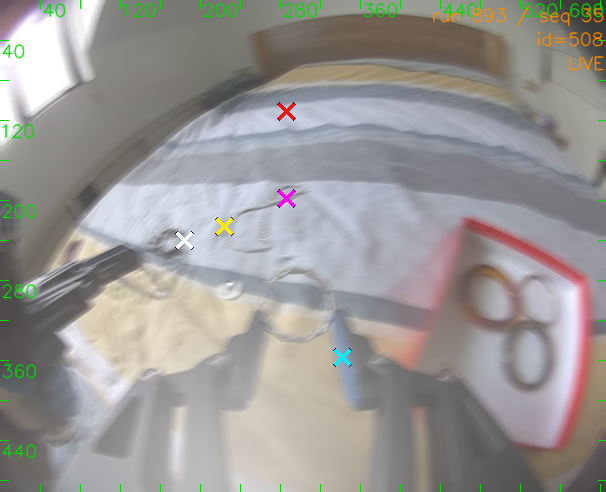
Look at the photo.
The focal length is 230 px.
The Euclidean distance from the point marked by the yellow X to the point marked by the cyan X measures 284 millimetres.
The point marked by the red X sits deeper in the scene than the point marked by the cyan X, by 592 millimetres.
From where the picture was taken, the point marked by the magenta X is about 336 millimetres away.
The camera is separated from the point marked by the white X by 332 millimetres.
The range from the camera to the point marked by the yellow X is 328 millimetres.
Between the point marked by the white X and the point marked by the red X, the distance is 597 millimetres.
